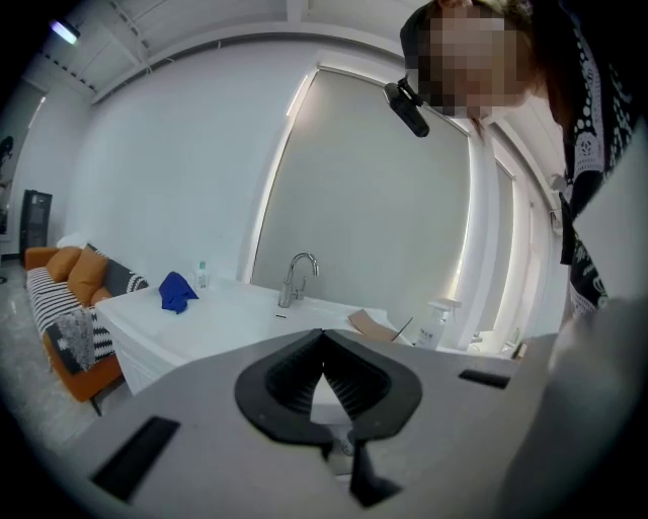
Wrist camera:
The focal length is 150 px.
Query: What's the distance to the faucet seen at <286, 295> from the camera position? Answer in a sentence.
Result: I'd estimate 64.4 centimeters.
Query: What's the distance to point <197, 288> from the camera position? Answer in a sentence.
Result: I'd estimate 56.4 centimeters.
Query: What's the distance to point <203, 329> from the camera position? Answer in a sentence.
Result: I'd estimate 36.4 centimeters.
Query: What's the distance to point <350, 257> from the camera position? Answer in a sentence.
Result: I'd estimate 92.4 centimeters.
Query: What's the distance to point <314, 216> from the camera position? Answer in a sentence.
Result: I'd estimate 88.5 centimeters.
